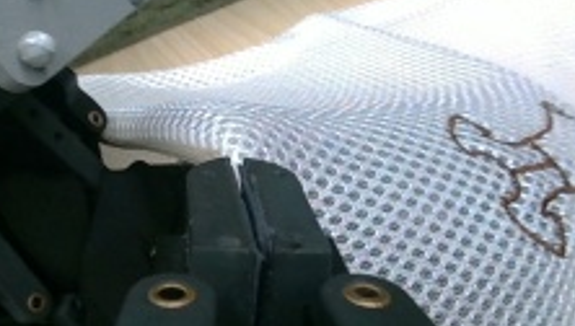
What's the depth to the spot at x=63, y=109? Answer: Looks like 0.161 meters.
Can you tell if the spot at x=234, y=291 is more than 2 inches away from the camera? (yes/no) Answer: Yes.
